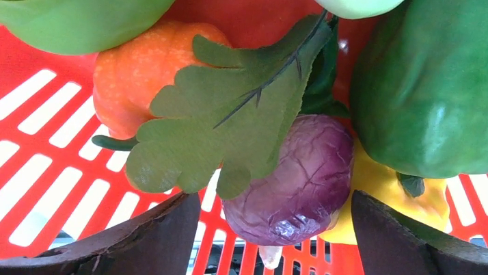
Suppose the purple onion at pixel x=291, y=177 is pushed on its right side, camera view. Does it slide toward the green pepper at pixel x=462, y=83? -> no
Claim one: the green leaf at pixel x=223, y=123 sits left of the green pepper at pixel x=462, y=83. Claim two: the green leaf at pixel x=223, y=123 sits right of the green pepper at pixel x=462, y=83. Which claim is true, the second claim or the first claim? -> the first claim
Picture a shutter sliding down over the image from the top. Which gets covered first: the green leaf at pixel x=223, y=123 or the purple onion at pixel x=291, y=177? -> the green leaf
